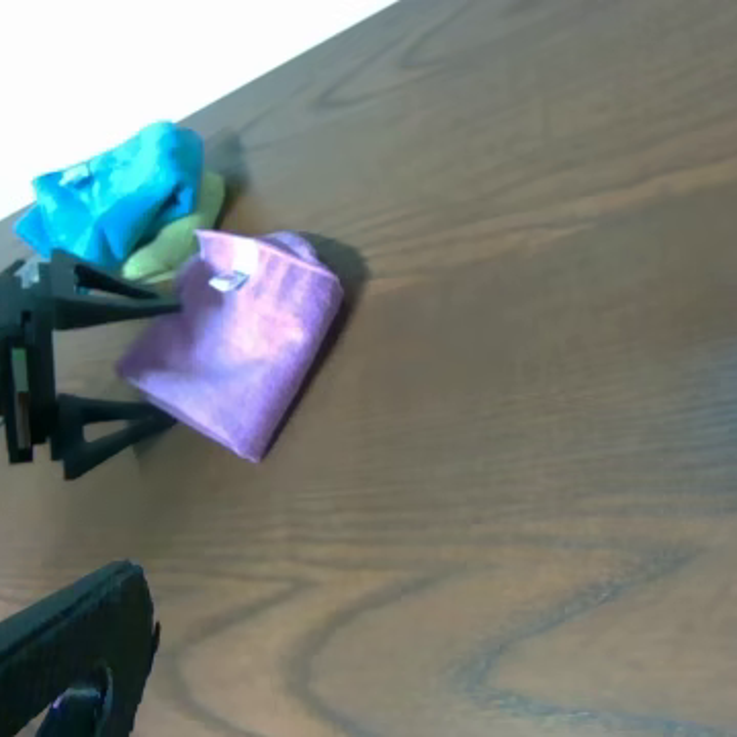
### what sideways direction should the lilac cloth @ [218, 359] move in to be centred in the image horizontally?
right

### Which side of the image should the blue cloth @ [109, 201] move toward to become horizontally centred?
right

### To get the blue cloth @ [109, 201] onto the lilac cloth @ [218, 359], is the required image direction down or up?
down

